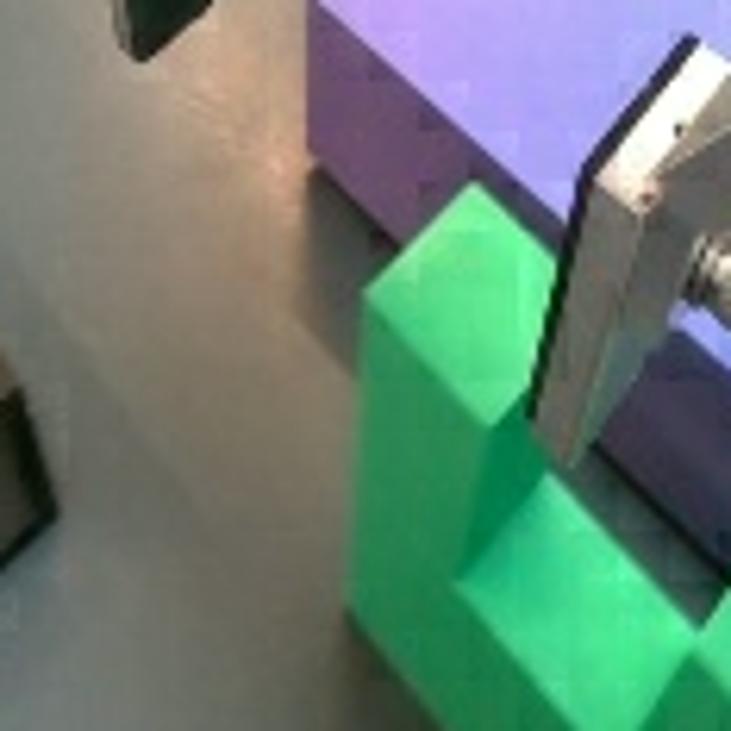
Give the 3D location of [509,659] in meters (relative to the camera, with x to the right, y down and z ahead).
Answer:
(0.029, 0.045, 0.199)

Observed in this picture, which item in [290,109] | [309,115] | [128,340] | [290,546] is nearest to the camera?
[290,546]

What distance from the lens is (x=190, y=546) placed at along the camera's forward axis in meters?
0.26

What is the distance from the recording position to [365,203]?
0.31 metres

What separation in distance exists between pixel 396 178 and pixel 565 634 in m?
0.13

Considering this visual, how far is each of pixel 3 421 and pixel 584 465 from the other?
0.16 meters

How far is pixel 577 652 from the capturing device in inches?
7.73

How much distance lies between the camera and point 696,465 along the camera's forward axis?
9.93 inches

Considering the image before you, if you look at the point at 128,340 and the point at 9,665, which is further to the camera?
the point at 128,340

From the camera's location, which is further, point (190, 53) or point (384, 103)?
point (190, 53)

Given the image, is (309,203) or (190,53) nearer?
(309,203)

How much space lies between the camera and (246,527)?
0.866ft

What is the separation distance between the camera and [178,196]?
31.3 cm

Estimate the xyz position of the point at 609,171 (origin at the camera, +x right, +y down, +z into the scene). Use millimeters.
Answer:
(27, -16, 113)

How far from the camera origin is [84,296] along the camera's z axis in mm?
294

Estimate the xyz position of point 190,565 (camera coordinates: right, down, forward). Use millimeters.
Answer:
(-47, 40, 258)

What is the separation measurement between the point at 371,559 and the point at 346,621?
32 millimetres

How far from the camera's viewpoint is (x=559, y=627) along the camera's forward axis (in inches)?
7.80

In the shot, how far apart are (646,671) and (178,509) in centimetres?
12.9

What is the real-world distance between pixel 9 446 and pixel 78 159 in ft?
0.35

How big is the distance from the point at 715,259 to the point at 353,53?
0.577ft

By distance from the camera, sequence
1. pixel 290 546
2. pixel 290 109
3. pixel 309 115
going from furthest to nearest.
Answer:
pixel 290 109 > pixel 309 115 > pixel 290 546

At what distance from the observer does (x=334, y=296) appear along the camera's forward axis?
30.0 cm
